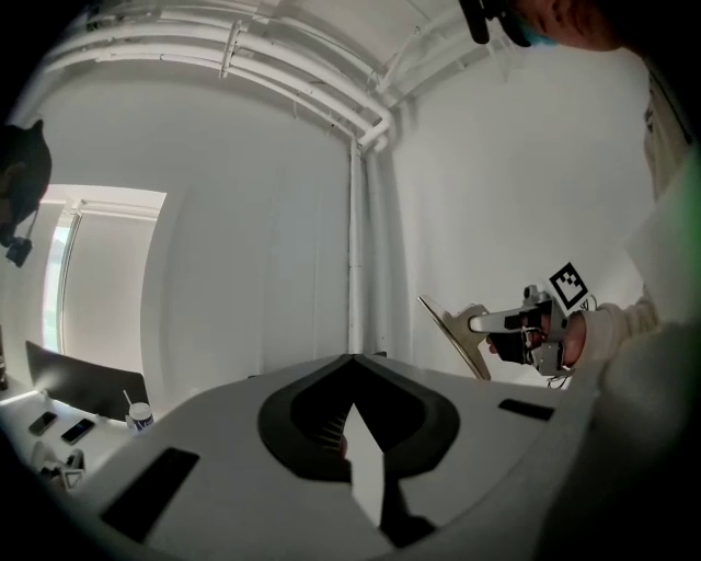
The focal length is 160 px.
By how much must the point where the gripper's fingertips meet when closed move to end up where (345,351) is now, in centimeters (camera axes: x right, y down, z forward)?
(-3.1, 42.8, 90.5)

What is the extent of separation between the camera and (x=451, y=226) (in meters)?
1.058

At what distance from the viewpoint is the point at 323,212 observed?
106.0cm

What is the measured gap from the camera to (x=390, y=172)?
56.83 inches

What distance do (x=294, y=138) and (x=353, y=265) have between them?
1048 millimetres

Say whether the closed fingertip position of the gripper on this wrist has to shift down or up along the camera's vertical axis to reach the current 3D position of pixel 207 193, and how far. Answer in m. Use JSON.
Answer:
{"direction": "up", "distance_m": 0.483}

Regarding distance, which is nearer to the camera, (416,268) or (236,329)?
(236,329)

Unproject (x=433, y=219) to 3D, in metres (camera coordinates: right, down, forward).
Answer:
(0.648, -0.442, 1.159)

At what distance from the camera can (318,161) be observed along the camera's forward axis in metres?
1.082

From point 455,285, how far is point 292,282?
1036mm

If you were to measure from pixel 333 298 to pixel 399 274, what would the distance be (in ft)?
1.889

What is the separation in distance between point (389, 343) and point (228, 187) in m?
1.406

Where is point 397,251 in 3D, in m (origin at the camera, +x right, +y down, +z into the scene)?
(0.389, -0.207, 1.304)

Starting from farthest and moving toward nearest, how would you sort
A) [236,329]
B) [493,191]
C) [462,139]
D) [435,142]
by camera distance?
[435,142] > [462,139] > [493,191] > [236,329]

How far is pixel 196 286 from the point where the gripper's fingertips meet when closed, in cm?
84.6

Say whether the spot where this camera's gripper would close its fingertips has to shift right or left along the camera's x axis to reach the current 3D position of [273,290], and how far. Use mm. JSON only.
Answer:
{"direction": "left", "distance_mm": 399}

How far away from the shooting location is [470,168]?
0.948 meters

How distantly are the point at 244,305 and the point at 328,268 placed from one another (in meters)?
0.517

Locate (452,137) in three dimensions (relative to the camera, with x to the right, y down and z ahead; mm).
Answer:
(889, -1197, 1025)

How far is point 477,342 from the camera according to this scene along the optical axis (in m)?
0.200

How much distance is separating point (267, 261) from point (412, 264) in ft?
3.347

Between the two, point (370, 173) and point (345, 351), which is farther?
point (370, 173)

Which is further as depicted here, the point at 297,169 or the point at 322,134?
the point at 322,134

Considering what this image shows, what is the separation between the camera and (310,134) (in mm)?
1070

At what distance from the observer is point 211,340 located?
596mm

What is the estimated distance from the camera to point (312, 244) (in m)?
0.982

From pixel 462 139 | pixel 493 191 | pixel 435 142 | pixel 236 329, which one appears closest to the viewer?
pixel 236 329
